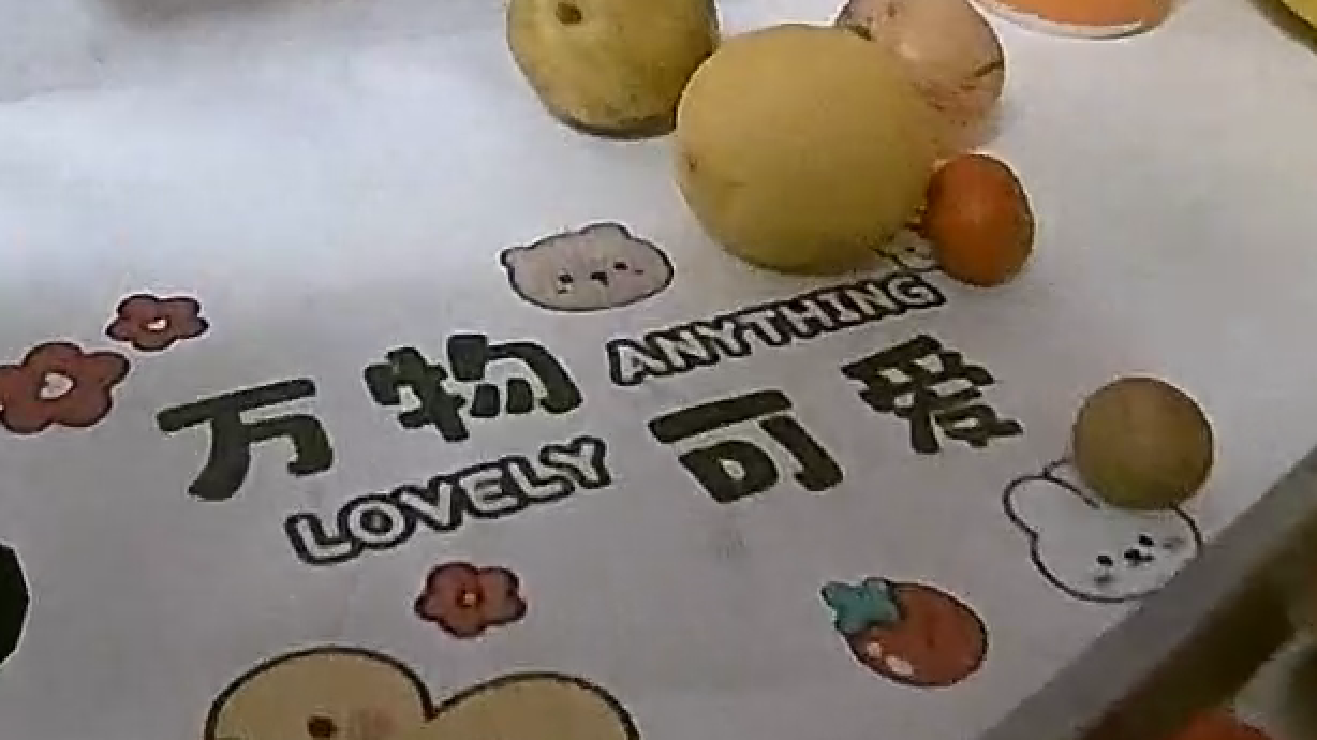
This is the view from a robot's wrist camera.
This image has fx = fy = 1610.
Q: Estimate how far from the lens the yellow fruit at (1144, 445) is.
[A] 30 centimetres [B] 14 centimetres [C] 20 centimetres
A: [A] 30 centimetres
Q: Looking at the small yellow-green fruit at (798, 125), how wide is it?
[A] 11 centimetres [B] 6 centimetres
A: [B] 6 centimetres
